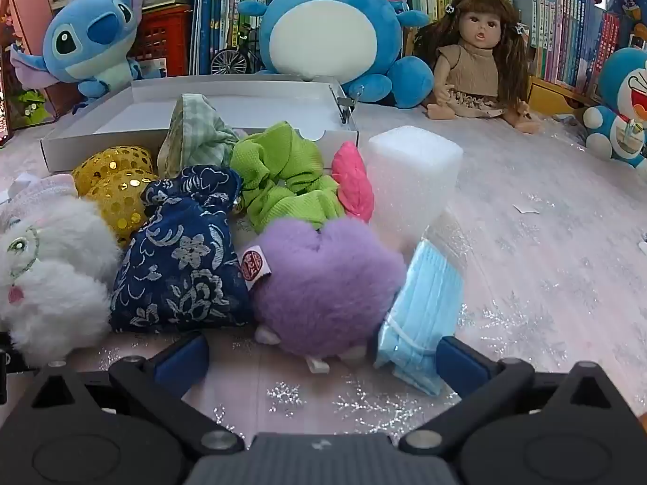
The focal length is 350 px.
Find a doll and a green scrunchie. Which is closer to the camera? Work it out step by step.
Doll: at (474, 49), depth ≈ 43.3 cm
Green scrunchie: at (273, 155), depth ≈ 20.4 cm
Depths: 20.4 < 43.3
Closer to the camera: green scrunchie
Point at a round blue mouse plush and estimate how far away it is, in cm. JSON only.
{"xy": [335, 26], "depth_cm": 38.2}
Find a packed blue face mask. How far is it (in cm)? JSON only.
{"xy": [424, 311], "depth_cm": 15.6}
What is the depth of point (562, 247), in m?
0.240
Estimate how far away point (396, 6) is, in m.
0.406
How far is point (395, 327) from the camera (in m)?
0.145
